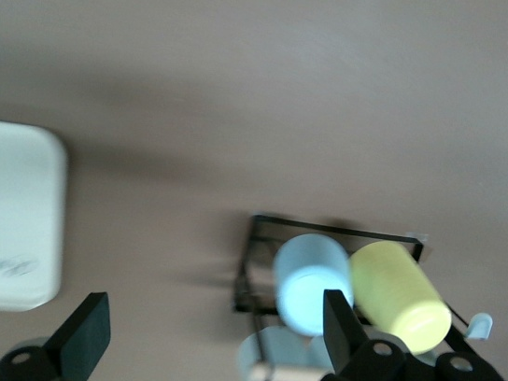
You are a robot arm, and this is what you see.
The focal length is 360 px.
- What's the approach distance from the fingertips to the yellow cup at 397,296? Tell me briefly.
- The axial distance from the jaws to the yellow cup at 397,296 is 14.6 centimeters.
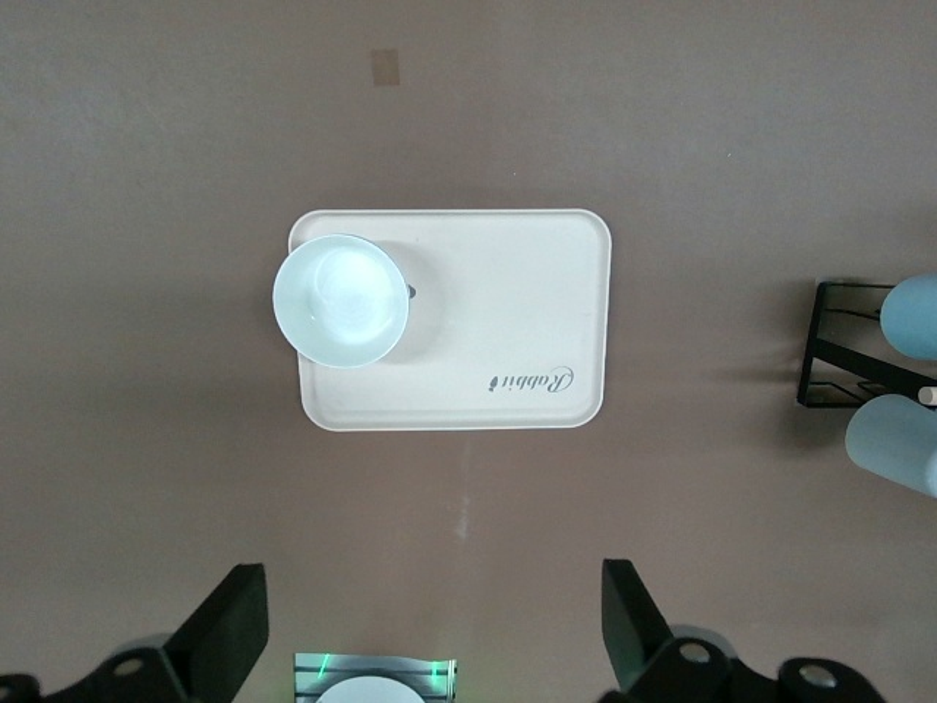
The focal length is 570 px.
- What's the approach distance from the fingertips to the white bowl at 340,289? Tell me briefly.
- The axial distance from the jaws to the white bowl at 340,289 is 38.3 centimeters.
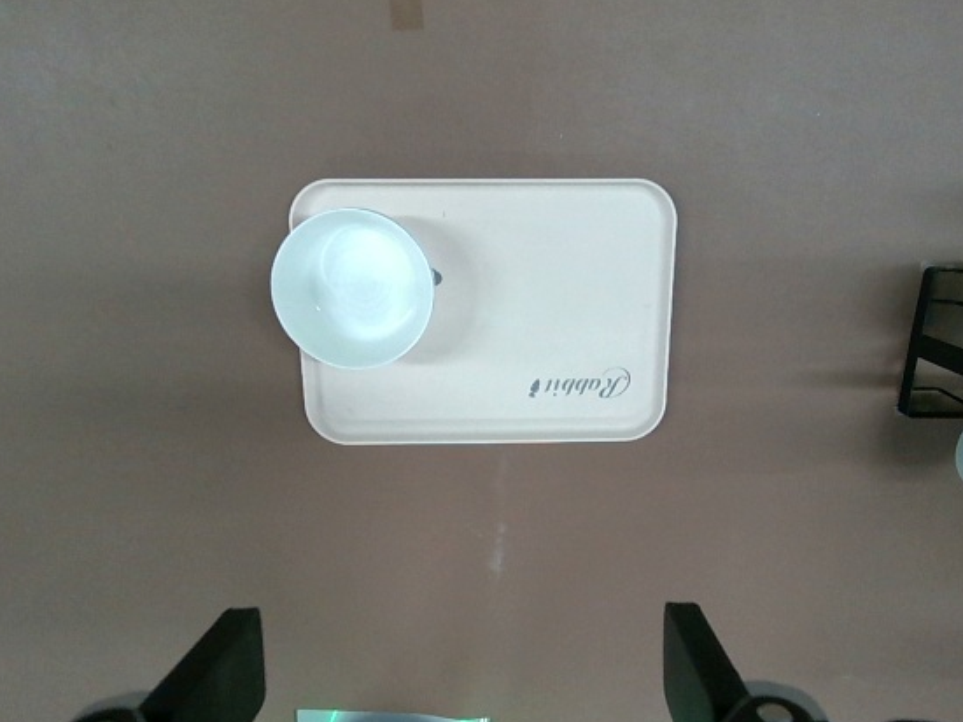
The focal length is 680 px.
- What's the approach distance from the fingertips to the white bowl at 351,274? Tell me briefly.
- The axial distance from the jaws to the white bowl at 351,274 is 38.2 centimeters.
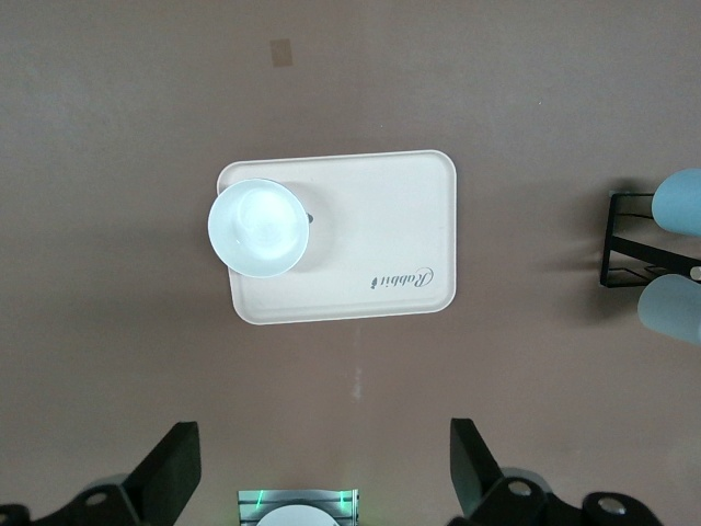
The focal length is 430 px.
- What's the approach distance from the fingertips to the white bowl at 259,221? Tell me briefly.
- The axial distance from the jaws to the white bowl at 259,221 is 38.8 centimeters.
